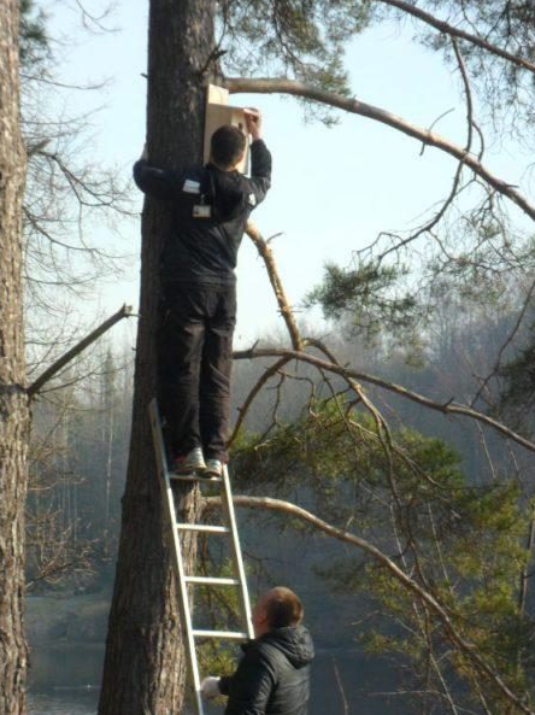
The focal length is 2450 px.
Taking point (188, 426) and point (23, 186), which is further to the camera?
point (188, 426)

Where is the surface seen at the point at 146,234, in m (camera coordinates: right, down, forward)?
(-0.49, -0.50, 9.95)

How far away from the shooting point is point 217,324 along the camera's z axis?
970cm

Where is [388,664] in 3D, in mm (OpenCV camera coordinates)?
(2756, 6991, 55664)

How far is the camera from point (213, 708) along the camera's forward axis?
3617 cm

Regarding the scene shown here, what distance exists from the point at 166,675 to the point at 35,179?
763 centimetres

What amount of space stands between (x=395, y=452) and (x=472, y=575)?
3.94m

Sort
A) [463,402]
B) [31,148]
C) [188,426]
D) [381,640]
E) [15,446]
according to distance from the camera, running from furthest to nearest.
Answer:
[463,402] → [381,640] → [31,148] → [188,426] → [15,446]

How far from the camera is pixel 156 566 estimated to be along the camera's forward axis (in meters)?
9.65

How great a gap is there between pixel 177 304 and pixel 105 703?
5.34ft

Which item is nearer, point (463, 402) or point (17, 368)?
point (17, 368)

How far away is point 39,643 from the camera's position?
193 ft

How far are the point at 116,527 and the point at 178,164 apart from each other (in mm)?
47353

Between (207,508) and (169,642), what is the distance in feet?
8.32

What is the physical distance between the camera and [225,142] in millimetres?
9669

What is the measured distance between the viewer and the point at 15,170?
7656 millimetres

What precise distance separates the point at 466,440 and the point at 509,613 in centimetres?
2289

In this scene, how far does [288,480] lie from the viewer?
16.6 meters

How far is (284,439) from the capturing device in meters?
16.3

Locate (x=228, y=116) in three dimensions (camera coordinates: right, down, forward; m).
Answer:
(-0.16, -0.99, 10.06)

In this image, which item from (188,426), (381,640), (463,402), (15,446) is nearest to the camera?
(15,446)

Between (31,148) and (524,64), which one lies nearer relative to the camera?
(524,64)

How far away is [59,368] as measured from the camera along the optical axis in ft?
26.0
